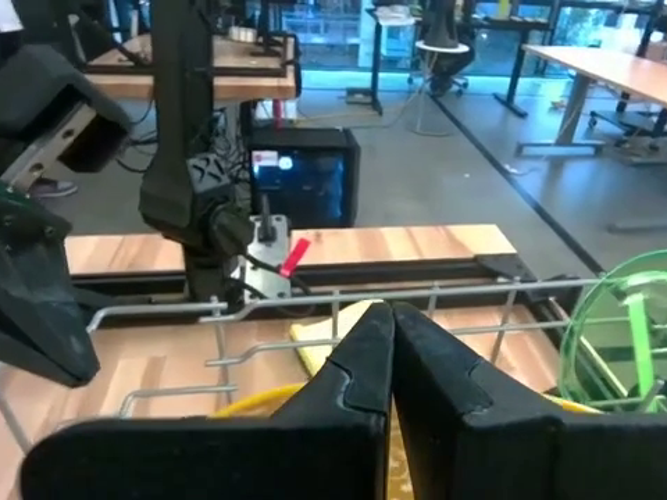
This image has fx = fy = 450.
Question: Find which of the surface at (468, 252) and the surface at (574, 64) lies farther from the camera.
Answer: surface at (574, 64)

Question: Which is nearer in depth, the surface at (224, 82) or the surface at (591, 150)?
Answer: surface at (224, 82)

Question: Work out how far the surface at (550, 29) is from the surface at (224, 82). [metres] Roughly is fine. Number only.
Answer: 3.3

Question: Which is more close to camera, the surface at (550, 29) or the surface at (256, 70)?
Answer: surface at (256, 70)

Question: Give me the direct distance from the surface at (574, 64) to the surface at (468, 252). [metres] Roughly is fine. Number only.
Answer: 2.7

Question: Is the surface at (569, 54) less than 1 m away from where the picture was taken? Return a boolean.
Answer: False

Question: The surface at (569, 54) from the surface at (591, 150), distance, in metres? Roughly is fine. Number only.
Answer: 0.8

